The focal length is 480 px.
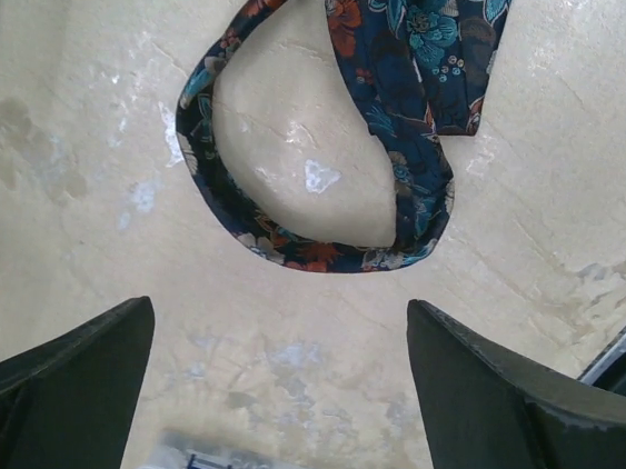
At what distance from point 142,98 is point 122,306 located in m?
0.126

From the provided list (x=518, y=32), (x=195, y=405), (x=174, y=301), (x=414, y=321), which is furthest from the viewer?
(x=195, y=405)

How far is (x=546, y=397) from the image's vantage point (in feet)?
0.248

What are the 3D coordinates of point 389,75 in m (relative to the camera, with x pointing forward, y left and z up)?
(0.190, -0.030, 0.063)

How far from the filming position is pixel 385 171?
0.228m

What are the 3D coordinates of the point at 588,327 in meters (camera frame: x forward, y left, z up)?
(0.256, -0.146, -0.049)

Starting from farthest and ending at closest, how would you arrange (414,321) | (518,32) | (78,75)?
1. (78,75)
2. (518,32)
3. (414,321)

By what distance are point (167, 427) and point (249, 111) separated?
217 millimetres

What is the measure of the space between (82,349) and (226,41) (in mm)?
147

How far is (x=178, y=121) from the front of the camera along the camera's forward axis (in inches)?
8.49

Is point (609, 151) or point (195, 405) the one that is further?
point (195, 405)

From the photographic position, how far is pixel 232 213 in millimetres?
232

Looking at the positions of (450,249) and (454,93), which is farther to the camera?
(450,249)

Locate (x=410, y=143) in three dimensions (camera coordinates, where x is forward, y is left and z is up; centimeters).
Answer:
(20.9, -4.2, 3.9)

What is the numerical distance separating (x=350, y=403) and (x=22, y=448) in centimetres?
23.6

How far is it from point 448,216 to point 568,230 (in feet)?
0.197

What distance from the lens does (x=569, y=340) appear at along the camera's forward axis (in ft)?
0.855

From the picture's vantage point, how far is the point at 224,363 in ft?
0.941

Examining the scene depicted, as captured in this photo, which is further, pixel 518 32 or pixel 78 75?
pixel 78 75

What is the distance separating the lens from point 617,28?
0.194m

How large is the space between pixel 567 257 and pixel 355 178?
113 mm

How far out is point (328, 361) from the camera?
279 millimetres

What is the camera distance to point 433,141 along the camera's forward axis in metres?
0.207
